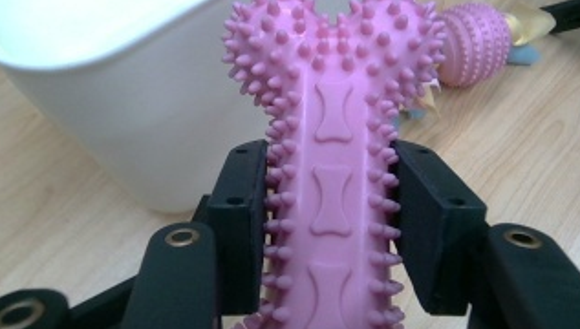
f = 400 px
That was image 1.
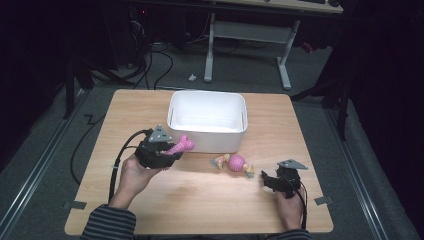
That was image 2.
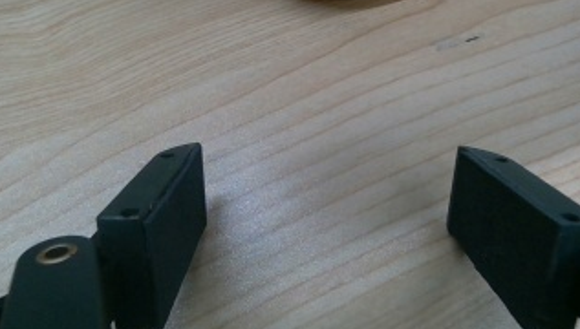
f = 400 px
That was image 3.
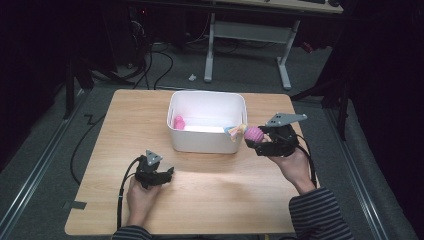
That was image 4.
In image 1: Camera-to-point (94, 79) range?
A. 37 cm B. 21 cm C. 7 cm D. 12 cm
D. 12 cm
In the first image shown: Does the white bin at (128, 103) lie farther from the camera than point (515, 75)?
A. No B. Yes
A. No
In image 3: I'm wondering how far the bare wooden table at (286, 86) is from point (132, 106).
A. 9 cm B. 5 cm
B. 5 cm
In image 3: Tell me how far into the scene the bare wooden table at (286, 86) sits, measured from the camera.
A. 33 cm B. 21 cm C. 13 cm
C. 13 cm
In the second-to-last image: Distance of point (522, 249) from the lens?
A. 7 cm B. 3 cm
A. 7 cm
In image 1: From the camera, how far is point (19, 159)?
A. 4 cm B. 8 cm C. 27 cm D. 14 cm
C. 27 cm
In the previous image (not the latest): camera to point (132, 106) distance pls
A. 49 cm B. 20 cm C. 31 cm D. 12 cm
D. 12 cm
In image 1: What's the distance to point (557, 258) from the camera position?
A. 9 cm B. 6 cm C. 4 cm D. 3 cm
B. 6 cm
